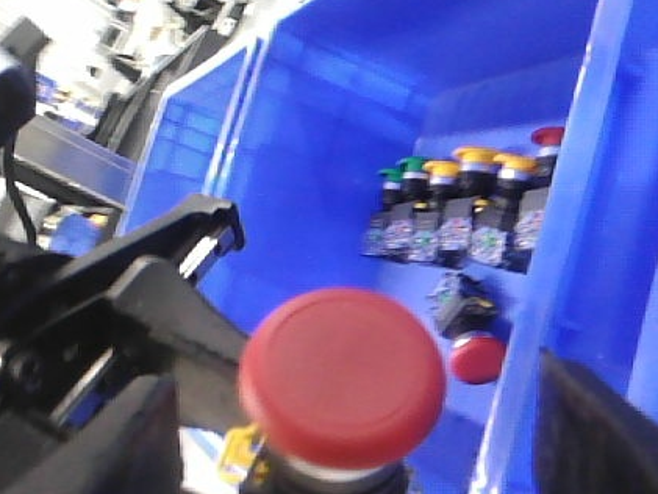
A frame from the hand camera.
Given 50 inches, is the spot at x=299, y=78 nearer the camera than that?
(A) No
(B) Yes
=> B
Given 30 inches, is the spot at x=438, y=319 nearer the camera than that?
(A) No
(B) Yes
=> B
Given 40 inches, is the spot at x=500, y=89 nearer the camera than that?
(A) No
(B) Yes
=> B
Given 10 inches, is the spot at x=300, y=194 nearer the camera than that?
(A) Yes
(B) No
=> B
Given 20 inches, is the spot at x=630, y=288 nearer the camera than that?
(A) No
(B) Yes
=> B
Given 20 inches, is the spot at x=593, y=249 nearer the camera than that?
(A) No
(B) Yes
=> B
